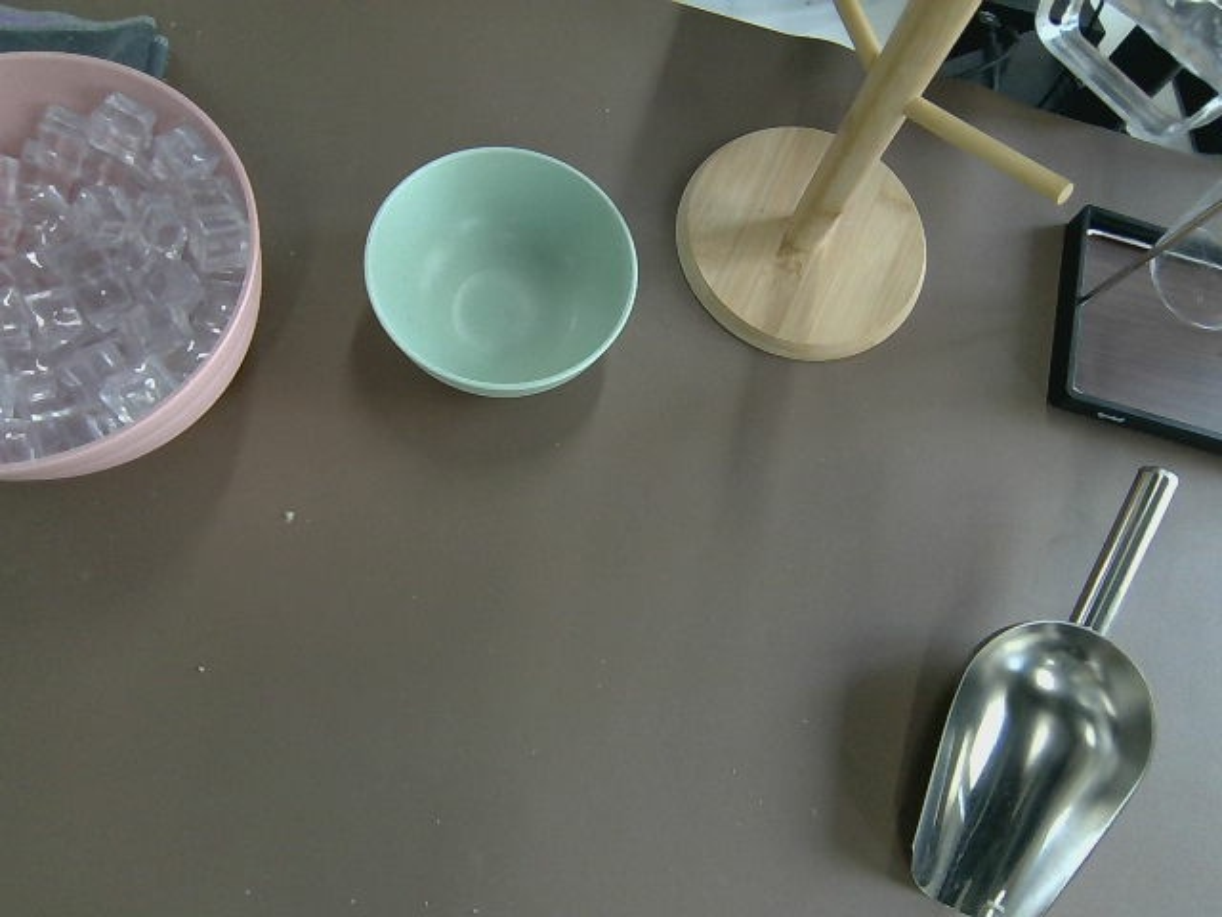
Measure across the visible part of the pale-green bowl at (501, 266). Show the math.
Physical span ~ 13.4 cm
Edges: (378, 210), (620, 331)
Apparent span = sqrt((620 - 378)**2 + (331 - 210)**2) = 271 px
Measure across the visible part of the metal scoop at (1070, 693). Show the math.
Physical span ~ 9.1 cm
Edges: (970, 660), (1155, 721)
Apparent span = sqrt((1155 - 970)**2 + (721 - 660)**2) = 195 px
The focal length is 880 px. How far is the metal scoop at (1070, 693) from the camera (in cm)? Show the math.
Depth = focal length * physical span / apparent span = 880 * 9.1 / 195 = 41.1 cm
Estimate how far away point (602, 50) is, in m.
0.55
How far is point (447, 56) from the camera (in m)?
0.54
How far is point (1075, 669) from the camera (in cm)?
43.7
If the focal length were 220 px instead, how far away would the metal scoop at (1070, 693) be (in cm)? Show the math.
Depth = focal length * physical span / apparent span = 220 * 9.1 / 195 = 10.3 cm
